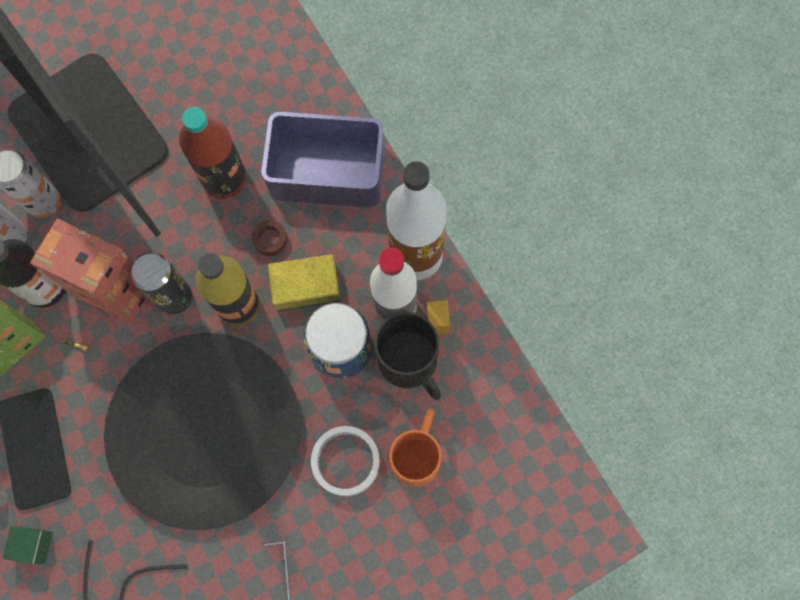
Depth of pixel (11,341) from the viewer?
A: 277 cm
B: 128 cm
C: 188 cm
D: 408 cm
B: 128 cm
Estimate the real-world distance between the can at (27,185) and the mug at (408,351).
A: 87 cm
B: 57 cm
B: 57 cm
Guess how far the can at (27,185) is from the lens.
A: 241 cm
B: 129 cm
B: 129 cm
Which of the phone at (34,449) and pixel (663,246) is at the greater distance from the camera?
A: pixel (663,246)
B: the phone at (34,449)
A: pixel (663,246)
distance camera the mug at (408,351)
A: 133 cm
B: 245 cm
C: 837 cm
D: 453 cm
A: 133 cm
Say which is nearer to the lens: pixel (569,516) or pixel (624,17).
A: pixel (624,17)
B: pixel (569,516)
B: pixel (569,516)
